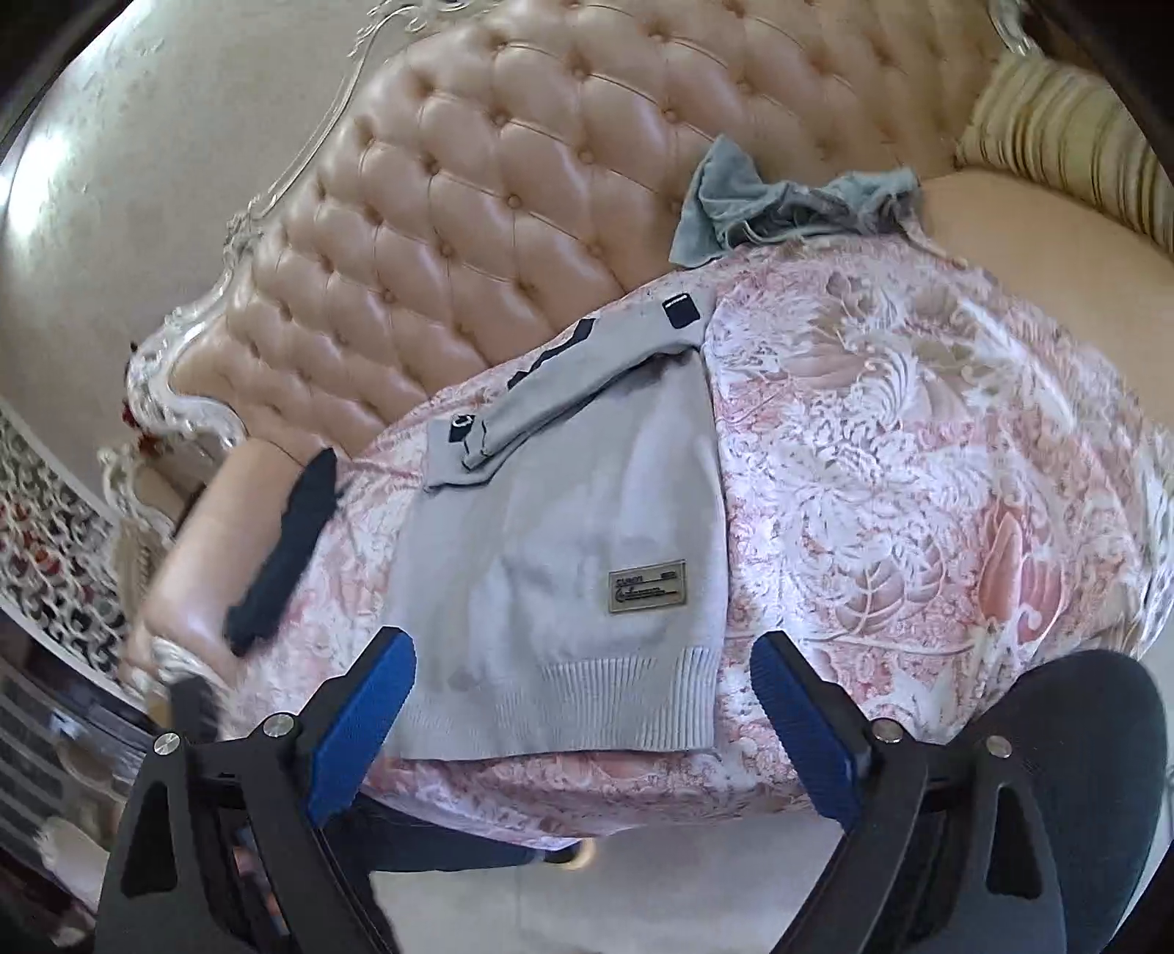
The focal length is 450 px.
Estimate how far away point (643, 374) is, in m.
0.377
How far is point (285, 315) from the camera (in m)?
0.689
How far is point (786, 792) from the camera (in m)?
0.162
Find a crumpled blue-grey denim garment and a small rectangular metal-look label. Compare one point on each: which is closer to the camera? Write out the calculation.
Crumpled blue-grey denim garment: pixel (778, 201), depth ≈ 43.2 cm
Small rectangular metal-look label: pixel (646, 585), depth ≈ 24.7 cm
Comparison: 24.7 < 43.2
Closer to the camera: small rectangular metal-look label
